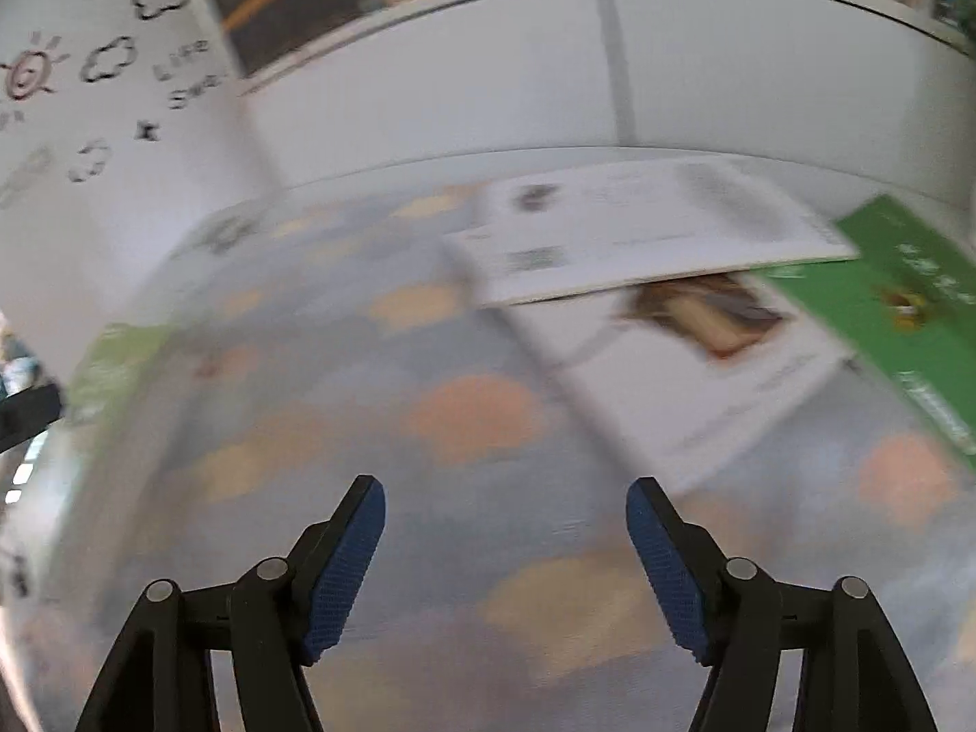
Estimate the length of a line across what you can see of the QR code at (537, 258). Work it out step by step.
Physical size: about 3.0 cm
Edge pixels: (509, 263), (564, 255)
Size in the image = sqrt((564 - 509)^2 + (263 - 255)^2) = 56 px
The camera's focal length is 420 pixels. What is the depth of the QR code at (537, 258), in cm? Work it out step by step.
Depth = focal length * physical size / size in the image = 420 * 3.0 / 56 = 22.5 cm
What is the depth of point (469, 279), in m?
0.23
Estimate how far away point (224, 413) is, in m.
0.21
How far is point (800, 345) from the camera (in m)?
0.15
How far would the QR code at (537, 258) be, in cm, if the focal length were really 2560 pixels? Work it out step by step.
Depth = focal length * physical size / size in the image = 2560 * 3.0 / 56 = 137.1 cm
